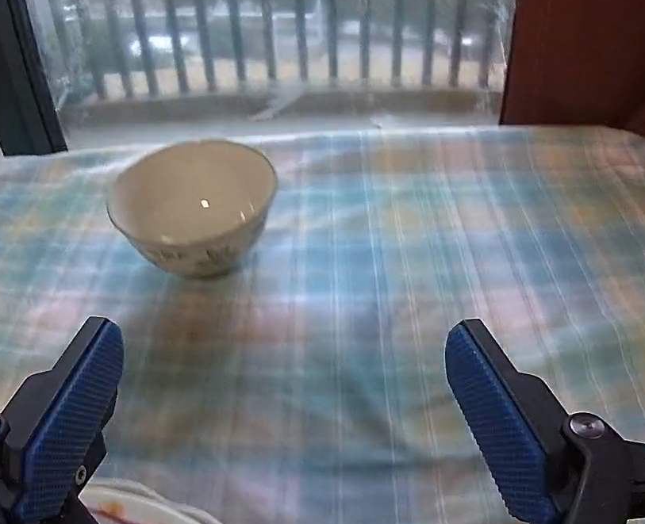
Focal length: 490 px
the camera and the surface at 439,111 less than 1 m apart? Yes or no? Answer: Yes
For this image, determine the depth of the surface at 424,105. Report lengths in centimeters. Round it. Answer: 66 cm
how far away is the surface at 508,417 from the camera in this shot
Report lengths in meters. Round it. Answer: 0.09 m
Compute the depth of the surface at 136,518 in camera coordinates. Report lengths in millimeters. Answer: 191 mm
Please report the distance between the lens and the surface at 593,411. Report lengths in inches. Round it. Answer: 11 in
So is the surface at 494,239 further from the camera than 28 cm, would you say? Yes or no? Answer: Yes
